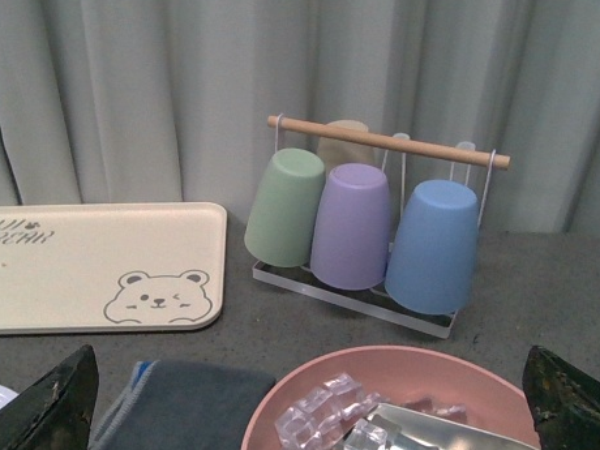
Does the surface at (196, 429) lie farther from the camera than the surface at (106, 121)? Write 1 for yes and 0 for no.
0

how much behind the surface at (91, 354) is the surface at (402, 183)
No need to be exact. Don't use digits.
four hundred seventy-five millimetres

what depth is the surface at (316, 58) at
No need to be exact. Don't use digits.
six hundred sixty-one millimetres

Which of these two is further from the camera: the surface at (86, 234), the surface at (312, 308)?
the surface at (86, 234)

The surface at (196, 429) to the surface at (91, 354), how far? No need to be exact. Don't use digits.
three hundred thirty-eight millimetres

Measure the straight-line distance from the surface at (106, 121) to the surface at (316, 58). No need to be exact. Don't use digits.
two hundred seventy-seven millimetres

